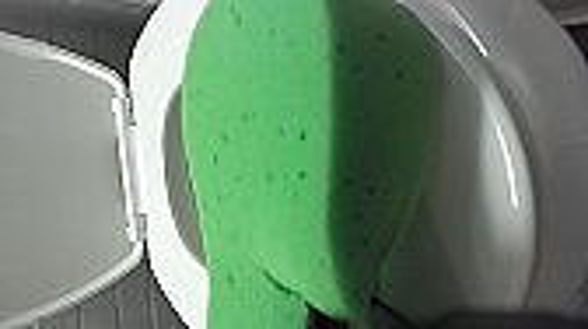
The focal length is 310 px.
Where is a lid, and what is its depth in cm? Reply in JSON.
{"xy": [71, 222], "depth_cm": 41.0}
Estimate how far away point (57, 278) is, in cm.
40.1
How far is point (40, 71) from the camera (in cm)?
38.8
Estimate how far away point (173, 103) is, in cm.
37.5
